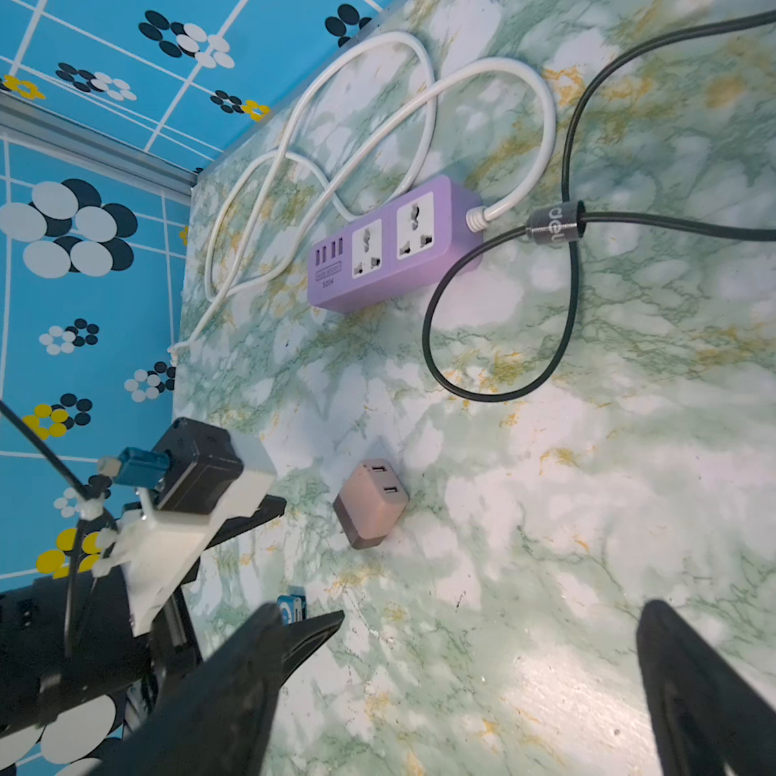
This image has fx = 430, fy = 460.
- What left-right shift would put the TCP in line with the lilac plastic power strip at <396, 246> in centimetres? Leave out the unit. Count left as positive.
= 3.8
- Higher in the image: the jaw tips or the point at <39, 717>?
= the jaw tips
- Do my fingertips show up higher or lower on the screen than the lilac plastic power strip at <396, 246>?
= lower
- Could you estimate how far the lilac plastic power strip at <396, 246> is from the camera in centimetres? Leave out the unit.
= 29.2
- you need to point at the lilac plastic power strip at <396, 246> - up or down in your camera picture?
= up
